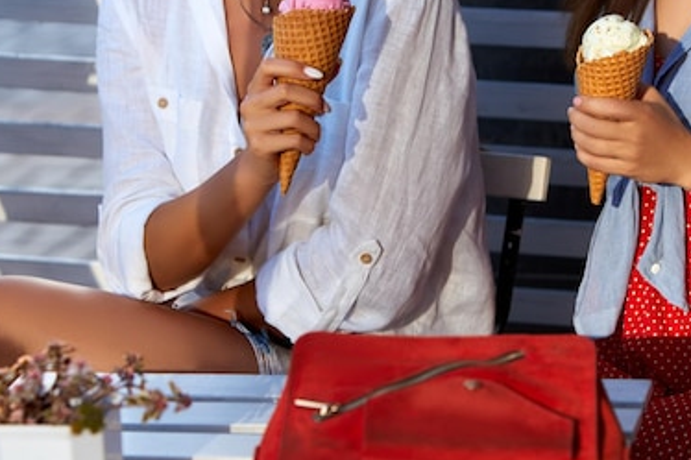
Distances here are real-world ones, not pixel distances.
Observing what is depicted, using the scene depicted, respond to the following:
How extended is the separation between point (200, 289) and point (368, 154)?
41 centimetres

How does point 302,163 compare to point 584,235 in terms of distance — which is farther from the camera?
point 584,235

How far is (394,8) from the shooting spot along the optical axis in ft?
10.3

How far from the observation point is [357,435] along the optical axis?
6.92ft

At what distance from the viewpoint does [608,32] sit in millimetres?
2630

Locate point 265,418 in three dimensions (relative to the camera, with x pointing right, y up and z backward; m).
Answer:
(-0.10, -0.25, -2.47)

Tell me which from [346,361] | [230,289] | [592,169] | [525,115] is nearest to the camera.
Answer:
[346,361]

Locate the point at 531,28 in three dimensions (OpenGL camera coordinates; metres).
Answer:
(0.40, 0.44, -4.13)

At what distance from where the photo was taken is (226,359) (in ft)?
9.95

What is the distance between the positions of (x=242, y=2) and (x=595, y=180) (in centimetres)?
85

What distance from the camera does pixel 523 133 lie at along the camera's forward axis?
420 cm

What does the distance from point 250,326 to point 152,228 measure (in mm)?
245

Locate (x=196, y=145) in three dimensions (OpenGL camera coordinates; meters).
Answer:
(-0.25, 0.14, -3.23)

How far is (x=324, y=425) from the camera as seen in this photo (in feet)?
6.97

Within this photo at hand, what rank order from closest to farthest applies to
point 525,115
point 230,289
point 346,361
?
point 346,361, point 230,289, point 525,115

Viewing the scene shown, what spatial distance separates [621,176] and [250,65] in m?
0.76

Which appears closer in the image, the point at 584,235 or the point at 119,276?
the point at 119,276

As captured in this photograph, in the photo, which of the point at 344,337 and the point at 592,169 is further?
the point at 592,169

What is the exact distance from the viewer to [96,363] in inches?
118

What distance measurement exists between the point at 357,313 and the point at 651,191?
52cm

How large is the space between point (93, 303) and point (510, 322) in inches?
58.0

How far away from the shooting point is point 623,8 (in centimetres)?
313

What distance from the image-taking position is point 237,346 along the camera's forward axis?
3.07 metres
